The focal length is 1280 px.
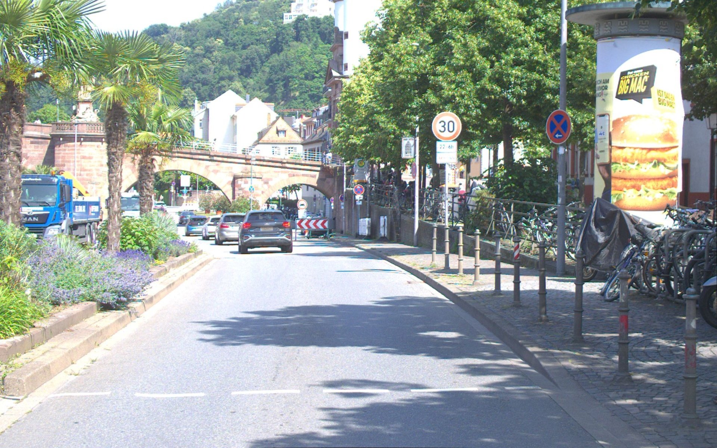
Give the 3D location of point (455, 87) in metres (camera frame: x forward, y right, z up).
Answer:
(32.49, 2.52, 3.33)

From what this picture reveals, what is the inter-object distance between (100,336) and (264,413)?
4.52 meters

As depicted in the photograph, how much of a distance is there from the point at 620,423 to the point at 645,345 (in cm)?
350

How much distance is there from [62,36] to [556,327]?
6.67 meters

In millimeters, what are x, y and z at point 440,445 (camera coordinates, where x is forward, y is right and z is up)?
(7952, 525, -1395)

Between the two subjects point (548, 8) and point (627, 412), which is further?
point (548, 8)

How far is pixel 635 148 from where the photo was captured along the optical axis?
20.5m

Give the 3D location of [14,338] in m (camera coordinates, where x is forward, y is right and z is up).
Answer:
(11.29, -3.01, -1.05)

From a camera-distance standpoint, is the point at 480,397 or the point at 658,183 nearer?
the point at 480,397

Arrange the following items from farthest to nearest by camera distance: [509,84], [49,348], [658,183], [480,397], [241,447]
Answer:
1. [509,84]
2. [658,183]
3. [49,348]
4. [480,397]
5. [241,447]

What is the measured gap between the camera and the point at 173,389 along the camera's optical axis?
10368 mm

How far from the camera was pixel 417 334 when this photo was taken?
1434 centimetres

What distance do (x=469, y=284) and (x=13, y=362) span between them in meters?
11.0

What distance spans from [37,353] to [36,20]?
4.90m

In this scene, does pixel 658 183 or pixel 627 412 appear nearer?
pixel 627 412

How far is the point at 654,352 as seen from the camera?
11.6m

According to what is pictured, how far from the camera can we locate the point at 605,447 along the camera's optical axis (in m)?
7.80

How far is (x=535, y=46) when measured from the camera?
108 ft

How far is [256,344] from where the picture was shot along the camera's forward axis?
528 inches

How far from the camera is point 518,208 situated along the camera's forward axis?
3436 centimetres

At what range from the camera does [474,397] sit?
32.2 ft

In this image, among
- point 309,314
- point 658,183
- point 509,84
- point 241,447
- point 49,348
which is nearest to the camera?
point 241,447

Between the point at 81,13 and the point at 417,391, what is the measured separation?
7.54m
